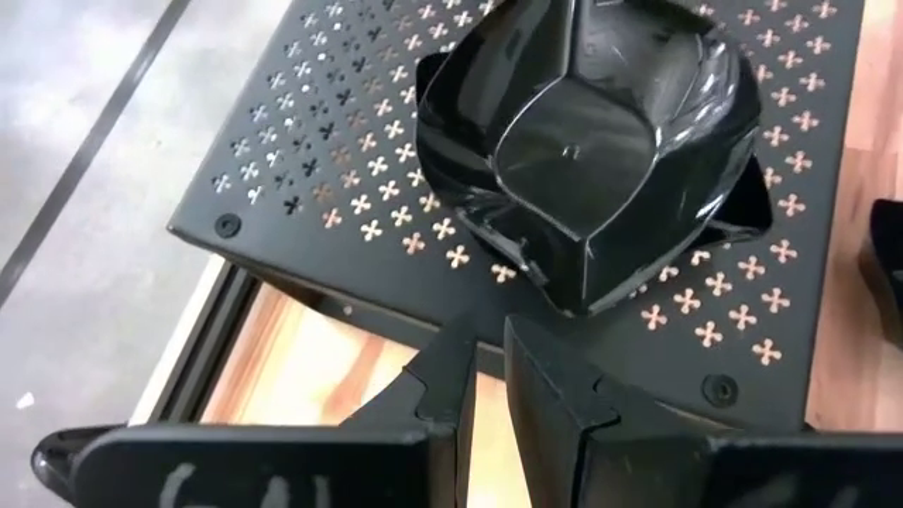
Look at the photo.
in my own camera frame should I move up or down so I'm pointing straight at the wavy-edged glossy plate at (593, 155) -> up
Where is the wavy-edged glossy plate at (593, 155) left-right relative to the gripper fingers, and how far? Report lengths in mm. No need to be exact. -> right by 30
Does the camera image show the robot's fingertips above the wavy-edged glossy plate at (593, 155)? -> no
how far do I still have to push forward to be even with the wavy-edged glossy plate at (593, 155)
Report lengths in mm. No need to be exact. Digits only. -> 38
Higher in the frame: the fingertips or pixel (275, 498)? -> the fingertips
